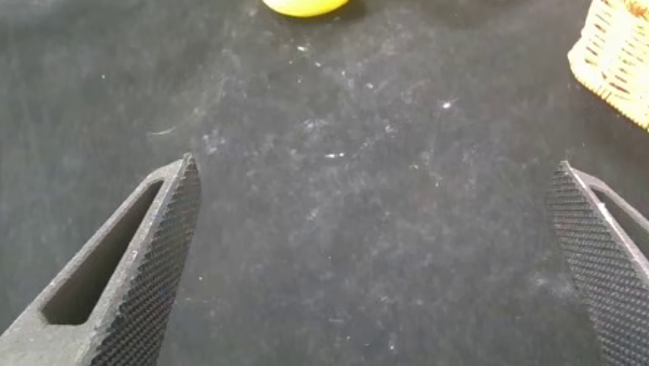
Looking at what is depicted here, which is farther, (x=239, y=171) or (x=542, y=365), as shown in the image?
(x=239, y=171)

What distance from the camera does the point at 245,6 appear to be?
1.281 ft

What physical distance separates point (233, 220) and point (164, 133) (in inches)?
3.69

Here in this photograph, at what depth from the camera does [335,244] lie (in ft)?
0.846

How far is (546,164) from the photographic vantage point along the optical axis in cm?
25.6

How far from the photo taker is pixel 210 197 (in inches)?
11.52

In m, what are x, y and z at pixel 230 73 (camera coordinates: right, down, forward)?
(-0.067, -0.079, 0.351)

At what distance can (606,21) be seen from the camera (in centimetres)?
24.7

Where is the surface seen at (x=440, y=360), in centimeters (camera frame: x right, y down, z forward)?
(5.3, 8.1, 21.4)

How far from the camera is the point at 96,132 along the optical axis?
13.55 inches

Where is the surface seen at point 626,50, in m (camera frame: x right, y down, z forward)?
(0.156, -0.068, 0.243)

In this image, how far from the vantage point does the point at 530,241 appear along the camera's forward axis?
23.5cm

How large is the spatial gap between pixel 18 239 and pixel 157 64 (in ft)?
0.518

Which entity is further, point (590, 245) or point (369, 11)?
point (369, 11)

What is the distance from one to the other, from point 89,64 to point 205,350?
0.871 feet

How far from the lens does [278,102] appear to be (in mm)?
324

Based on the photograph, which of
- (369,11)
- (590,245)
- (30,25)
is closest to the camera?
(590,245)

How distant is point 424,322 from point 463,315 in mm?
19

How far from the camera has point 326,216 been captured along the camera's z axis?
0.268 meters

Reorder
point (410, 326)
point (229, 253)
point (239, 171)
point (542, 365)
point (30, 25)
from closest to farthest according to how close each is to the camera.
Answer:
1. point (542, 365)
2. point (410, 326)
3. point (229, 253)
4. point (239, 171)
5. point (30, 25)

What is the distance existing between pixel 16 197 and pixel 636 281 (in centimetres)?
35.6

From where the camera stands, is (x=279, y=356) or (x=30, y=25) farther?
(x=30, y=25)

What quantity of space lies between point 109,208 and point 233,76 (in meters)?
0.124
